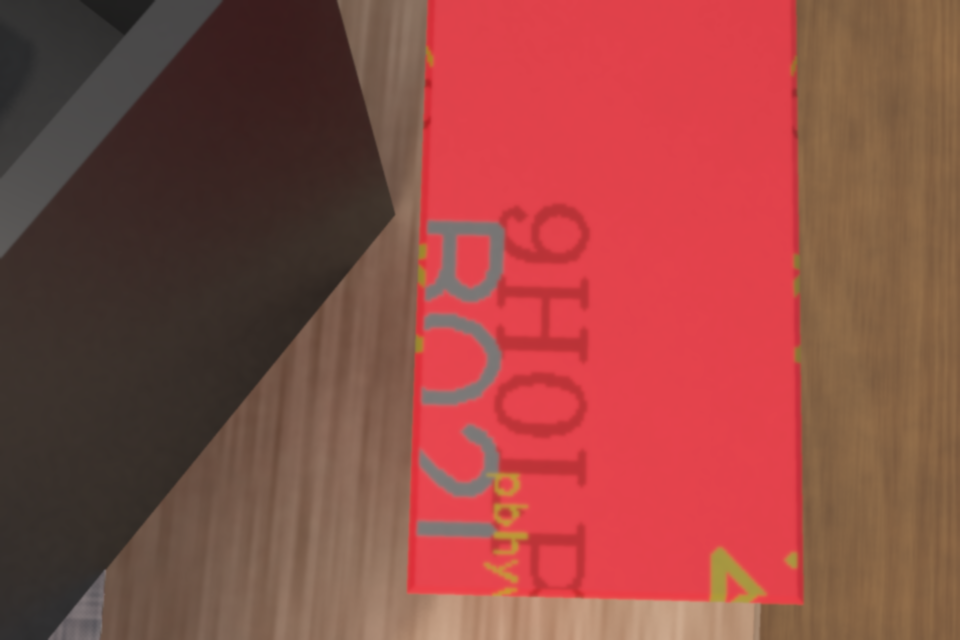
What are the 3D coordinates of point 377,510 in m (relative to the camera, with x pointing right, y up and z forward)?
(-0.026, -0.048, 0.320)

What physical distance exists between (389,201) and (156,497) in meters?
0.092

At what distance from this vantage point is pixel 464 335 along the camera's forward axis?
128 mm

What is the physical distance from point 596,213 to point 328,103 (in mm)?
106

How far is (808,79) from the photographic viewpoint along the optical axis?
3.392 feet

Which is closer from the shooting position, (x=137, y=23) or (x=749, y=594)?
(x=749, y=594)

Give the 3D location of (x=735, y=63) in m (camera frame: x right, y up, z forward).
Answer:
(0.027, 0.027, 0.133)

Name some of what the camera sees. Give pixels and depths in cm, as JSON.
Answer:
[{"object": "box", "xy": [609, 303], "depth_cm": 12.9}]

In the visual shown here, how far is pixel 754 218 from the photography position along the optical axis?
0.130m

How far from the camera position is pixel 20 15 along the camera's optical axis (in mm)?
338

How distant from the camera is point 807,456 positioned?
986 millimetres

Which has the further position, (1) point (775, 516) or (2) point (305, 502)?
(2) point (305, 502)

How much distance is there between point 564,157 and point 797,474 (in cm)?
4.0

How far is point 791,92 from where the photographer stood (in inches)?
5.21

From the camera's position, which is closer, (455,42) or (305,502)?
(455,42)

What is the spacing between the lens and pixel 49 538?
0.842 ft

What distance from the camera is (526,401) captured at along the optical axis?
0.127 meters
